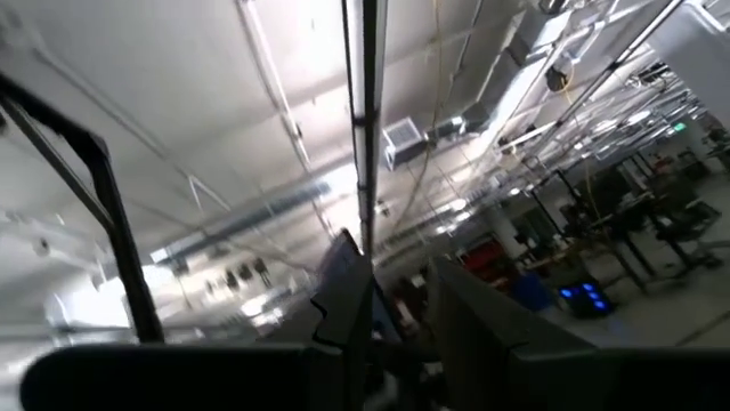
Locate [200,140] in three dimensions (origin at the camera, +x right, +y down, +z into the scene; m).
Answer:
(-1.380, -0.547, 3.086)

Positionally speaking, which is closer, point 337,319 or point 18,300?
point 337,319

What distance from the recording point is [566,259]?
200.11 inches

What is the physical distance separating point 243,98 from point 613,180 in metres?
4.834

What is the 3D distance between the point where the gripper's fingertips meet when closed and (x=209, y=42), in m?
2.666

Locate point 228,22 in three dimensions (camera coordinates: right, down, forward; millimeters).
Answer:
(-843, -1139, 2273)

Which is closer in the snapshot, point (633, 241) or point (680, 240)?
point (680, 240)

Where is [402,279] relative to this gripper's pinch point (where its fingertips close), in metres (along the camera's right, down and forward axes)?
(0.519, 1.015, 5.147)

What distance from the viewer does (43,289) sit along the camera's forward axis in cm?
349.5

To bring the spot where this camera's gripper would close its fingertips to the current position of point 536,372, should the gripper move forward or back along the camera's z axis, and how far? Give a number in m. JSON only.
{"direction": "back", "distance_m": 0.060}

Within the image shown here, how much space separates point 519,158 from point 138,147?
489.7 cm

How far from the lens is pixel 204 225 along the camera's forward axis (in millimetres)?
4135

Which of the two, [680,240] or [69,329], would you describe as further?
[680,240]

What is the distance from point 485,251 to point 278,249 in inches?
116.30

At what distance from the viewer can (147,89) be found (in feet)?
8.125

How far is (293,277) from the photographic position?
210.29 inches

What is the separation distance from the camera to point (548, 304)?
4.894 m

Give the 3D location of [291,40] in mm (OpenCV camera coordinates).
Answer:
(-508, -1147, 2548)

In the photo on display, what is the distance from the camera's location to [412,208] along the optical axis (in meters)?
5.489

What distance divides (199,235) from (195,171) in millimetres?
1152

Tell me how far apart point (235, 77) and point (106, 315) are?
304.0 centimetres

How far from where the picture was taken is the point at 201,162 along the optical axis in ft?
10.859

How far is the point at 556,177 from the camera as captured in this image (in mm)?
5451

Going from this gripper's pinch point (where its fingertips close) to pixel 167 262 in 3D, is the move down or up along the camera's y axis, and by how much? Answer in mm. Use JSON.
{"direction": "down", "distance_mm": 620}

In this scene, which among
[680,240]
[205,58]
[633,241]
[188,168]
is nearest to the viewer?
[205,58]

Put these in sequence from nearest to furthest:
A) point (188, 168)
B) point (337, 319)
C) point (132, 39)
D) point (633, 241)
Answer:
point (337, 319) < point (132, 39) < point (188, 168) < point (633, 241)

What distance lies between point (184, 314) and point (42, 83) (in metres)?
3.291
